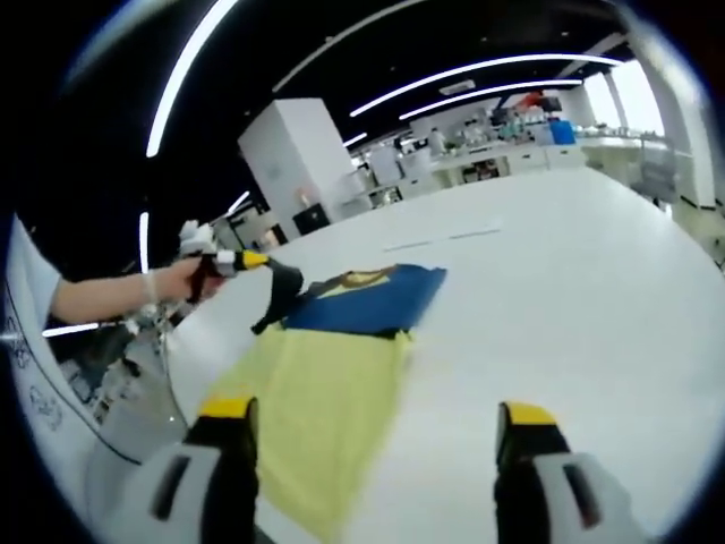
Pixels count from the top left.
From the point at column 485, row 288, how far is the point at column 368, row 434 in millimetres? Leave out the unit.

236

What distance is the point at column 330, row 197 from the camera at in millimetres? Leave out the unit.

2829

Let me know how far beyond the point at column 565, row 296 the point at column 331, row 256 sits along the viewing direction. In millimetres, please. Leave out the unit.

555

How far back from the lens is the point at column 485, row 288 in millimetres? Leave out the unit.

302

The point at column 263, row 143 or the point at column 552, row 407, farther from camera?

point at column 263, row 143

